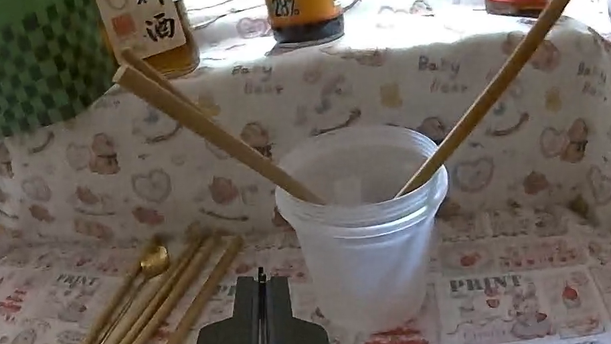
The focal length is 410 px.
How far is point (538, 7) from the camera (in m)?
0.246
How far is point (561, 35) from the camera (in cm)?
22.4
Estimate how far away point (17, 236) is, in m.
0.426
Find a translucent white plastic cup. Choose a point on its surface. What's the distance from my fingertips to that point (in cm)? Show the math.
Where the fingertips would meet: pixel (263, 295), depth ~ 12.9 cm
Translucent white plastic cup: pixel (361, 239), depth ~ 19.4 cm
Forward = object depth - fingertip depth = 19.4 - 12.9 = 6.5 cm
Right of the fingertips ~ 4.8 cm
Down from the fingertips ~ -0.8 cm
Distance = sqrt(forward**2 + right**2 + down**2) = sqrt(6.5**2 + 4.8**2 + (-0.8)**2) = 8.1 cm
